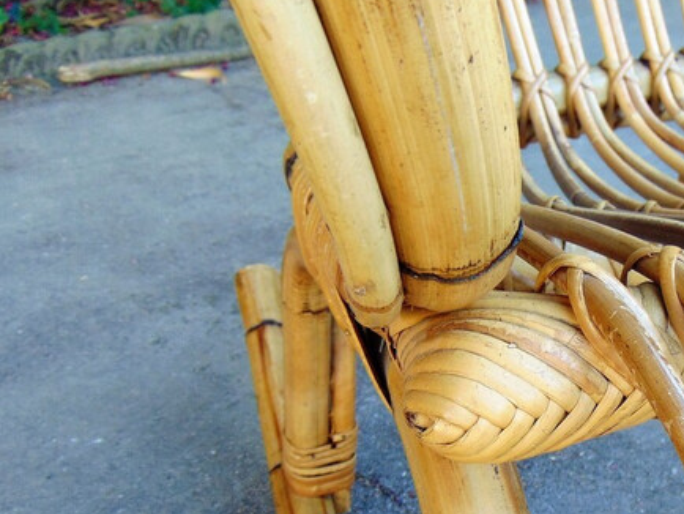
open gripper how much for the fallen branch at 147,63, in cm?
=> I'd put it at 2.5 centimeters.
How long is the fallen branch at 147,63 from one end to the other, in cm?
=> 30.1 centimeters end to end.
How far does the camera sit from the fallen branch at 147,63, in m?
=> It's about 2.246 meters away.
